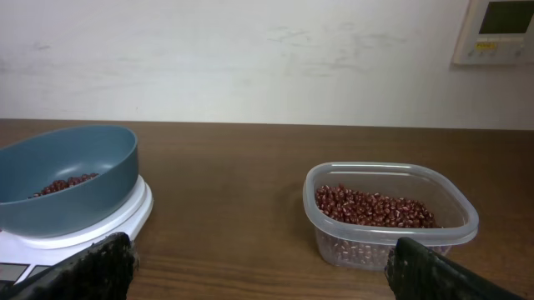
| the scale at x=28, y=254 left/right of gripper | left |
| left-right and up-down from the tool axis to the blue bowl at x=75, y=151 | left: 26.4cm / down: 8.6cm |
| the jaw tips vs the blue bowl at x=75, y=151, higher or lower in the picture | lower |
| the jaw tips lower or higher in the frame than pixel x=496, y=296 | higher |
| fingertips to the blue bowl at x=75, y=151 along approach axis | 26.4cm |
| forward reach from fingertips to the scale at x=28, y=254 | 13.6cm |
